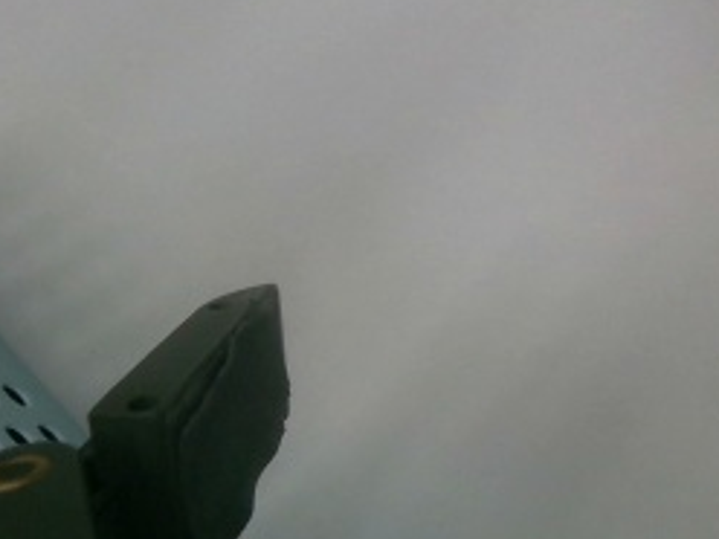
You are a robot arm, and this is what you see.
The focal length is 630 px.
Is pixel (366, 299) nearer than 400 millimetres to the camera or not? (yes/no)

yes

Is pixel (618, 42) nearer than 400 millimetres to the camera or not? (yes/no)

yes

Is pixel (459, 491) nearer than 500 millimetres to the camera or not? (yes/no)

yes

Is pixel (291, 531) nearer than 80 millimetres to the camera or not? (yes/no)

no

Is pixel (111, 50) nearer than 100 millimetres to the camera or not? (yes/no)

no

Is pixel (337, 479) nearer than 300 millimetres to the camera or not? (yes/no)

yes

